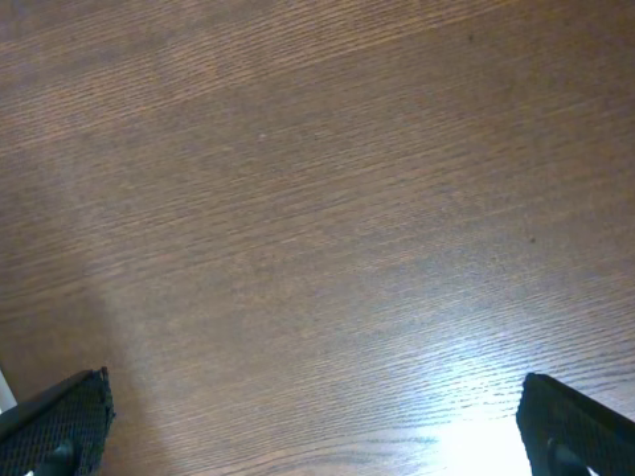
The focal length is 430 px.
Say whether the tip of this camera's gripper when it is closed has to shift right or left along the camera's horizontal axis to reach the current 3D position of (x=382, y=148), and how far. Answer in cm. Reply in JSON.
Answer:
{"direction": "right", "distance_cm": 4.4}

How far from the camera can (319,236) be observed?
0.938 ft

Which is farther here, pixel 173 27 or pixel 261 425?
pixel 261 425

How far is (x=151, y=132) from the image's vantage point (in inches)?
10.95

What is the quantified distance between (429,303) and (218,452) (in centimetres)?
18.0

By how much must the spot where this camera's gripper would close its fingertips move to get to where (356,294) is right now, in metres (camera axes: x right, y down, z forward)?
(0.028, 0.003, 0.195)

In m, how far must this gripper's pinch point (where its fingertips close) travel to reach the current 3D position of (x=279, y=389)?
0.214

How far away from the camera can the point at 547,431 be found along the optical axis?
0.084m

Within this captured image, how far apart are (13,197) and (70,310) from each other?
0.084m

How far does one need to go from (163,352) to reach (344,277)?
135 mm

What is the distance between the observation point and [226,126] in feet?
0.913

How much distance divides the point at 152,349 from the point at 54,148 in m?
0.149

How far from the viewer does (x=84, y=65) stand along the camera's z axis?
0.274 meters

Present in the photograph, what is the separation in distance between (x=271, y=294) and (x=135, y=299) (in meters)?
0.093

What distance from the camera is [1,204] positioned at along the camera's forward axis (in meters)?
0.282

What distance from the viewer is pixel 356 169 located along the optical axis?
0.282m

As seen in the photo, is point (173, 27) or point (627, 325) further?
point (627, 325)

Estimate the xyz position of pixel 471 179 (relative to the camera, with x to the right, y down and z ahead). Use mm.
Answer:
(101, -39, 283)

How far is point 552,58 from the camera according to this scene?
0.905 ft

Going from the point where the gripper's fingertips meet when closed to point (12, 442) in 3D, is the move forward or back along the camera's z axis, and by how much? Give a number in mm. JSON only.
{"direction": "back", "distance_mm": 30}

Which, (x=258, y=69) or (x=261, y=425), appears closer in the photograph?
(x=258, y=69)

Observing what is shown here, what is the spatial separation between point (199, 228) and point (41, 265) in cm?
11.1

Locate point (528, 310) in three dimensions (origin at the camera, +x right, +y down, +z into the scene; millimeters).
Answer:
(143, 49, 292)

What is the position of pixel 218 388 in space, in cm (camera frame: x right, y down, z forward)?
(-6.8, 10.4, 29.6)

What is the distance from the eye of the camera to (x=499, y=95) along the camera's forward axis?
27.8 centimetres
